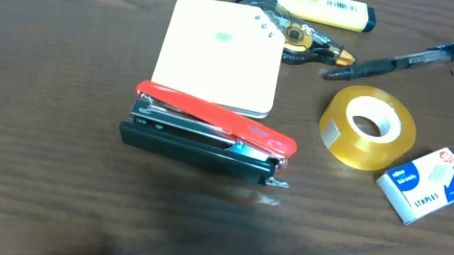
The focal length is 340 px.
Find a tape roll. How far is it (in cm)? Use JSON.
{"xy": [368, 152], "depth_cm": 20.5}
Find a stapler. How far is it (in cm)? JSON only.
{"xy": [180, 125], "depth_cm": 19.8}
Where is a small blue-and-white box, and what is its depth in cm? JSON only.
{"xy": [424, 185], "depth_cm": 19.7}
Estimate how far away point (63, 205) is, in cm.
18.8
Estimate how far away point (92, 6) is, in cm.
26.7
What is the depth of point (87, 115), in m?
0.218
